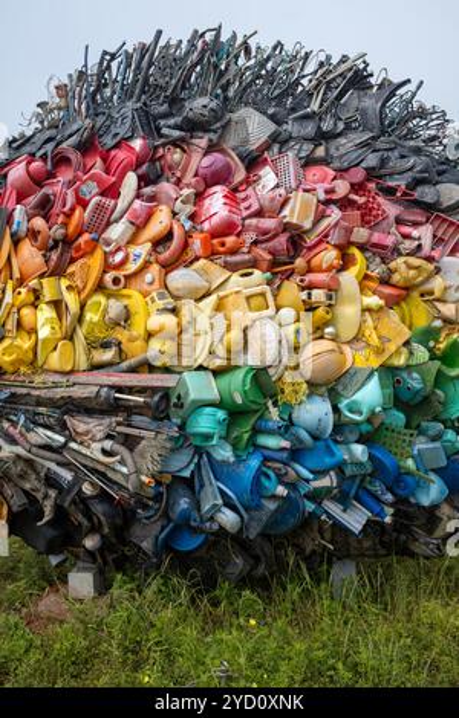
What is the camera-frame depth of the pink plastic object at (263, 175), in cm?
462.1
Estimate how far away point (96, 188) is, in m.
4.453
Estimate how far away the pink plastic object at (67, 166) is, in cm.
461.3
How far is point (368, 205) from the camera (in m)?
4.668
